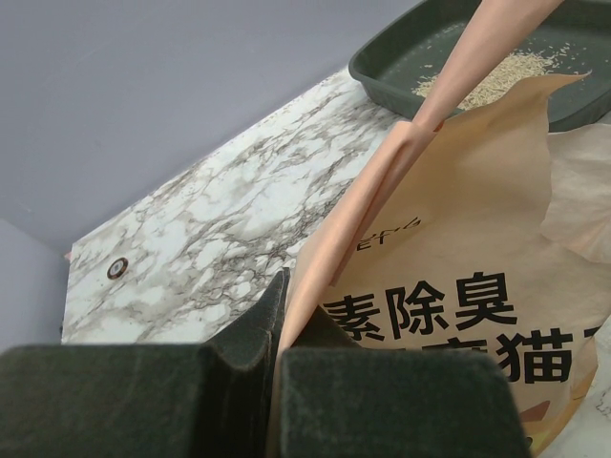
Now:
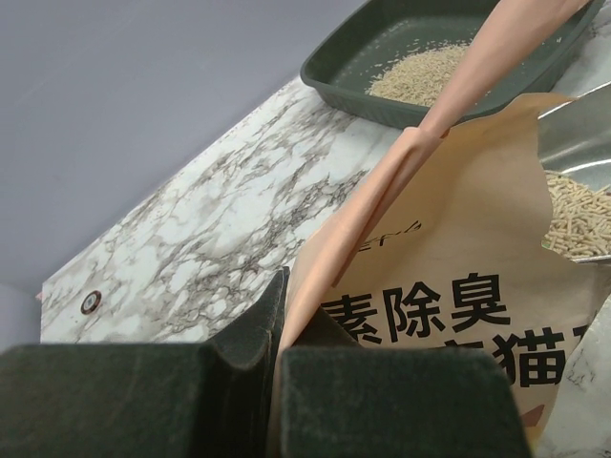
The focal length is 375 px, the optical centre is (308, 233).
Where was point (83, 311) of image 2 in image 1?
[109, 276]
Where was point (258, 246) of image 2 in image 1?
[287, 234]
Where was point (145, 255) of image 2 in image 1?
[174, 229]
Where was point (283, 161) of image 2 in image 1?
[320, 152]
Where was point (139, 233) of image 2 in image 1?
[170, 207]
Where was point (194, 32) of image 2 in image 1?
[247, 14]
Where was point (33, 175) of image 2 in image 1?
[76, 138]
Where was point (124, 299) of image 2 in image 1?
[150, 269]
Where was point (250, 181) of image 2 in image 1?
[285, 169]
